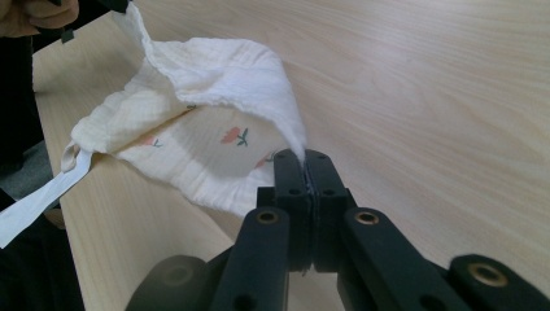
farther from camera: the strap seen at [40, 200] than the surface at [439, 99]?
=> yes
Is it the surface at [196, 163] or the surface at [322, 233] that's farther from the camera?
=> surface at [196, 163]
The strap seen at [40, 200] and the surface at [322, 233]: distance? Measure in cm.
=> 26.8
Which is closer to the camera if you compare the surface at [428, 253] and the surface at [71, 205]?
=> surface at [428, 253]
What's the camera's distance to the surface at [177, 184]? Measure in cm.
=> 19.9
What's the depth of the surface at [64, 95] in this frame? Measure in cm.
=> 34.4
